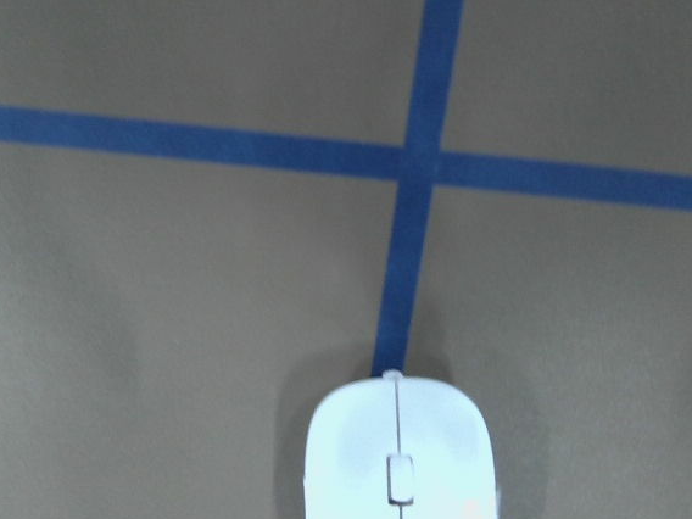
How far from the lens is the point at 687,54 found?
0.492 ft

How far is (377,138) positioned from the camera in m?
0.156

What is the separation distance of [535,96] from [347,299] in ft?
0.252

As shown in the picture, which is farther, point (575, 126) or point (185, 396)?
point (185, 396)

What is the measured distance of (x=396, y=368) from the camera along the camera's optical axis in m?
0.177

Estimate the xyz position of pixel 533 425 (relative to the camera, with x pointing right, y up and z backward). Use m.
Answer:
(0.060, -0.054, -0.182)

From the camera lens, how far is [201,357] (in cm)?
17.6

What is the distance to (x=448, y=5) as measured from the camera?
147 mm

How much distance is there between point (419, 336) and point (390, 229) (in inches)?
1.38

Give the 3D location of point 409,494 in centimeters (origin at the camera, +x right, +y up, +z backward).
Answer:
(1.8, -6.7, -16.1)

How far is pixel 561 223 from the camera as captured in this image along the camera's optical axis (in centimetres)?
16.3

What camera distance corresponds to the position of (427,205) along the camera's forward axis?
0.532 ft

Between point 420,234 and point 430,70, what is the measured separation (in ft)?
0.147

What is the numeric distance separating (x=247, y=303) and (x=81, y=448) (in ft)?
0.258

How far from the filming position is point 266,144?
0.516 ft

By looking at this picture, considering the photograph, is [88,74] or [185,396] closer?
[88,74]

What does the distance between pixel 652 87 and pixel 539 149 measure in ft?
0.108

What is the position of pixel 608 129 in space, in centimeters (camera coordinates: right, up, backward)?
(7.1, 3.5, -15.5)

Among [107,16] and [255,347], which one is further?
[255,347]

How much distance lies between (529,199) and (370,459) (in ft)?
0.286

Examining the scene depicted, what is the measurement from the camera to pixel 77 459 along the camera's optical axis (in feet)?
0.616
